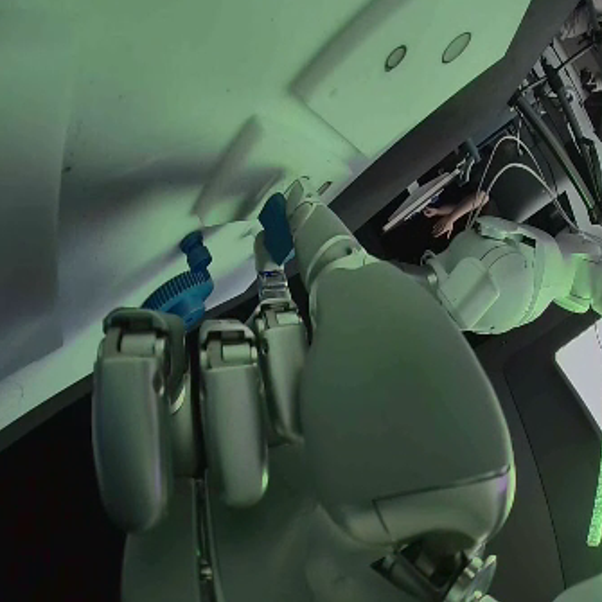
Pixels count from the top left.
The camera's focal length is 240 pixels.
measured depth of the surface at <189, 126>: 0.067 metres
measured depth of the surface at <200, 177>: 0.092 metres
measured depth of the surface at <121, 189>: 0.067 metres
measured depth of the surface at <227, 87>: 0.063 metres
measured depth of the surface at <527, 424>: 1.297 metres
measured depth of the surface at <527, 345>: 1.818 metres
